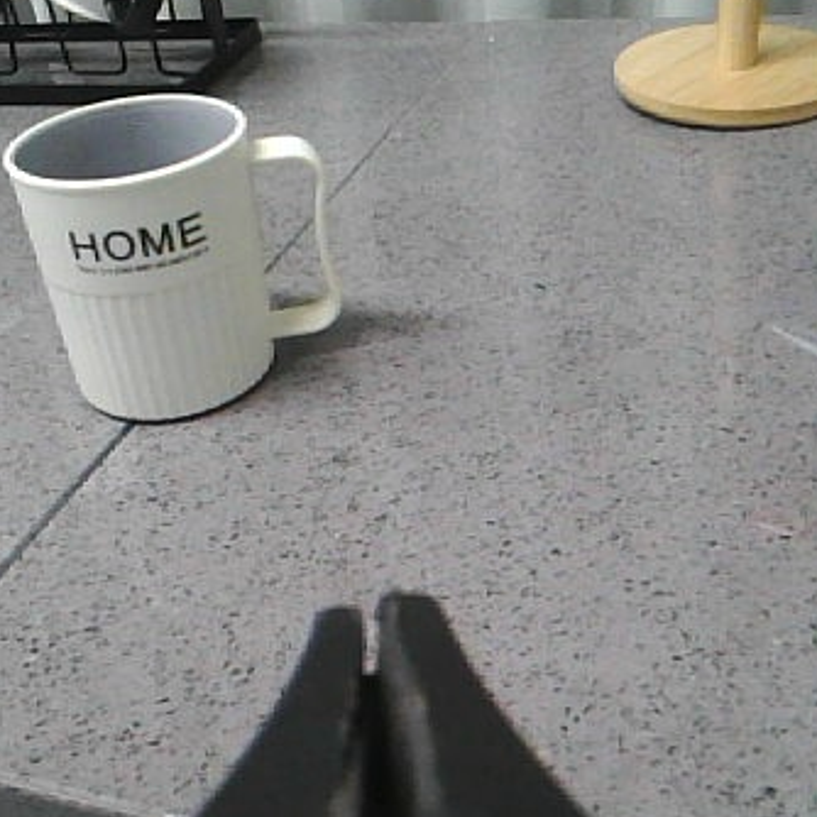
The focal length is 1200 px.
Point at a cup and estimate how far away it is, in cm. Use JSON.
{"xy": [133, 187], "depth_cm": 38.2}
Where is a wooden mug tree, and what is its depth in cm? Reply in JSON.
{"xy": [732, 74], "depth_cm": 63.3}
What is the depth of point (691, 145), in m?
0.60
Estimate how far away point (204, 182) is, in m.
0.39
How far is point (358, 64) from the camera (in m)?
0.76
